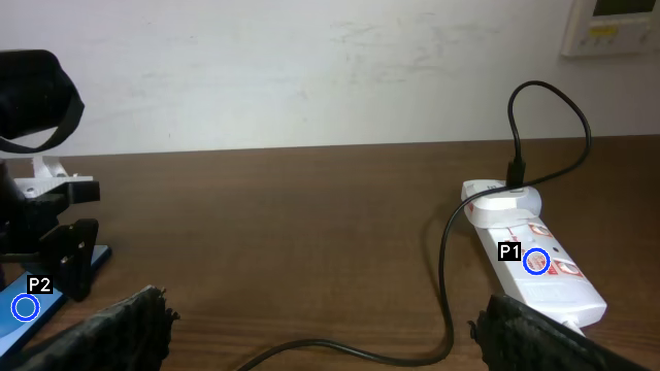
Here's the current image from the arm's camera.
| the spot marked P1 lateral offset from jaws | 0.188 m right |
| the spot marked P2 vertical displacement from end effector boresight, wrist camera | 0.166 m down |
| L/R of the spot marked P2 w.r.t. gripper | Left |
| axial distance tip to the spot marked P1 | 0.173 m |
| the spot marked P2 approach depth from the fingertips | 0.164 m |
